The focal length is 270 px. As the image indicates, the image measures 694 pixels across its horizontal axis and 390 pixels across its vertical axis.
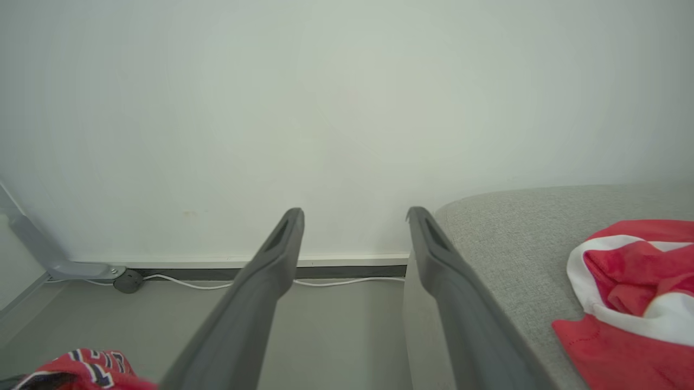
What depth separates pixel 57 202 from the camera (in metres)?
0.536

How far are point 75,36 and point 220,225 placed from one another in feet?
1.258

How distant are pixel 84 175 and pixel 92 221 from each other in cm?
12.2

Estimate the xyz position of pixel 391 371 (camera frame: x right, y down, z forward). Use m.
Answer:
(0.075, 0.297, 0.443)

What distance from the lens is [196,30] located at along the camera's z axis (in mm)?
372

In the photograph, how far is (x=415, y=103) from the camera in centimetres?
42.2

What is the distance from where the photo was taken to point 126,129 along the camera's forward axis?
0.454 meters

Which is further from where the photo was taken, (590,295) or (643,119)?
(643,119)

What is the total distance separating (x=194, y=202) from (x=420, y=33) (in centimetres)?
50.3

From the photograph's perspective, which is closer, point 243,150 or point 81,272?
point 243,150

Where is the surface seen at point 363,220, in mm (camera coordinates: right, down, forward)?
(35, 54, 549)

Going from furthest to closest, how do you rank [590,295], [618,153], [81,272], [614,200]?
[81,272] → [618,153] → [614,200] → [590,295]

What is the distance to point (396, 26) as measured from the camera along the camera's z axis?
36.5cm

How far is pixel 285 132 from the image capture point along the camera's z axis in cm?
45.3

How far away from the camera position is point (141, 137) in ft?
1.517

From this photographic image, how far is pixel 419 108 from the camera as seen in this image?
1.392ft

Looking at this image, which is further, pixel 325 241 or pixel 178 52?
pixel 325 241

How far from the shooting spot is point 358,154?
0.472 m

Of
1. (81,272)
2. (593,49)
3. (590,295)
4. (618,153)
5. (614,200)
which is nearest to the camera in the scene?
(590,295)

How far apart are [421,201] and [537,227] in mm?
267

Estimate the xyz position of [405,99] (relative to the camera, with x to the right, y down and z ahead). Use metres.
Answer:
(0.093, -0.147, 0.419)

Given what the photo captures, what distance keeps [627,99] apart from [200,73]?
65.6 cm

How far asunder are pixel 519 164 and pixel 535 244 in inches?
11.06
